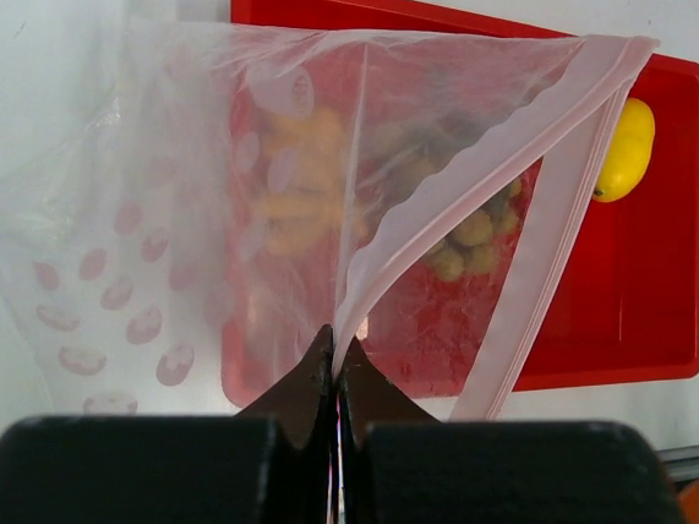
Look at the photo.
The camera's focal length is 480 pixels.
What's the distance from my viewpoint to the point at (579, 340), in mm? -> 479 mm
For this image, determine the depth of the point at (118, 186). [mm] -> 344 mm
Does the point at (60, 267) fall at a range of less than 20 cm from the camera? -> no
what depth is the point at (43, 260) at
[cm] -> 33.3 cm
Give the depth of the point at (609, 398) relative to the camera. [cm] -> 50.7 cm
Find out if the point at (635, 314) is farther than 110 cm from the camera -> no
